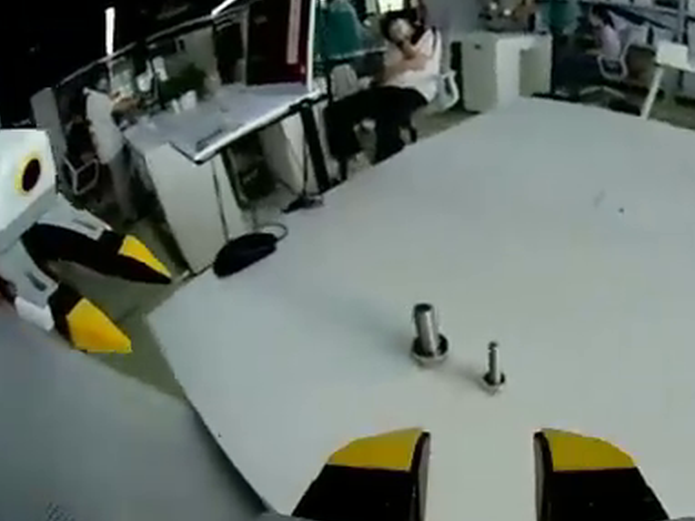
Which of the spot at pixel (186, 518) and the spot at pixel (404, 159) is the camera farther from? Use a full sentence.
For the spot at pixel (186, 518) versus the spot at pixel (404, 159), the deeper object is the spot at pixel (404, 159).

Which sits in front relative to the camera, the spot at pixel (683, 445) or the spot at pixel (157, 250)? Use a full sentence.
Depth-wise, of the spot at pixel (683, 445) and the spot at pixel (157, 250), the nearer is the spot at pixel (683, 445).

How far does the spot at pixel (155, 277) lie from the point of view of this shot? I need it in cm. Use a full sentence.
The camera is separated from the spot at pixel (155, 277) by 27.7 cm.

Does the camera see the spot at pixel (210, 337) at a greater distance than the spot at pixel (248, 190)? Yes or no?
No.

